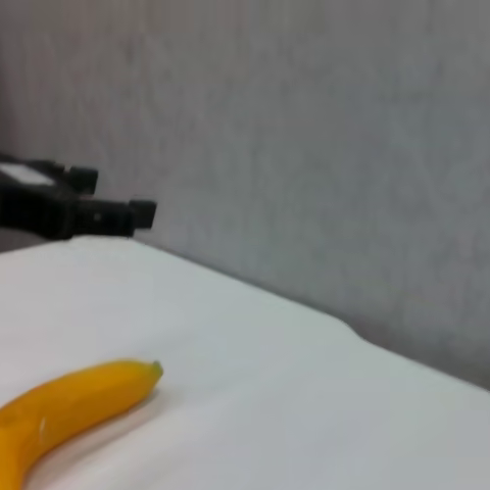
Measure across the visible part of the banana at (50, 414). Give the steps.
Actual size ≈ 4.2 cm
Opposite edges: (31, 388), (68, 439)
Apparent size = √((68 - 31)² + (439 - 388)²) = 63 px
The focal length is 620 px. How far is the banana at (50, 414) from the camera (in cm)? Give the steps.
Distance from the camera = focal length · actual size / apparent size = 620 · 4.2 / 63 = 41.3 cm
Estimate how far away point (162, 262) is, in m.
0.787
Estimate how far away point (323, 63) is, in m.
0.621
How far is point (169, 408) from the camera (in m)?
0.475
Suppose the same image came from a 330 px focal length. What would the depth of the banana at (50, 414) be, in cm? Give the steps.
Distance from the camera = focal length · actual size / apparent size = 330 · 4.2 / 63 = 22.0 cm
